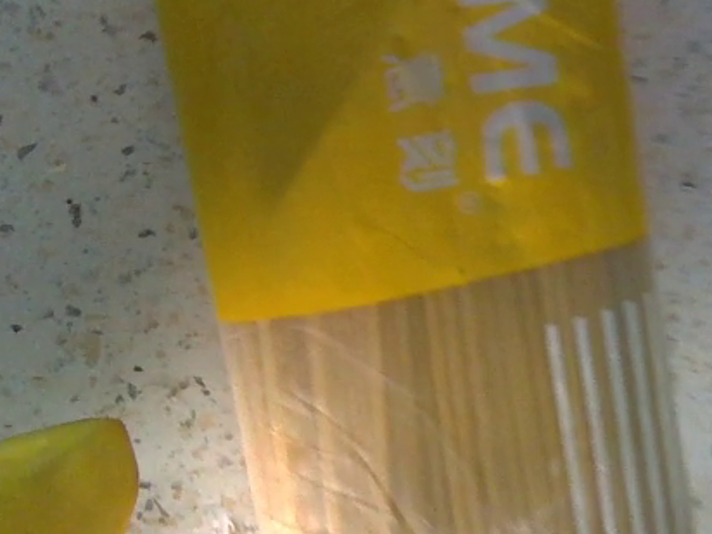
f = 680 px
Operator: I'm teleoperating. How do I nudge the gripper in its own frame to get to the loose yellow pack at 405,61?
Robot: 0.008 m left, 0.046 m up and 0.039 m forward
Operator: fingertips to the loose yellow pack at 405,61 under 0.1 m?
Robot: yes
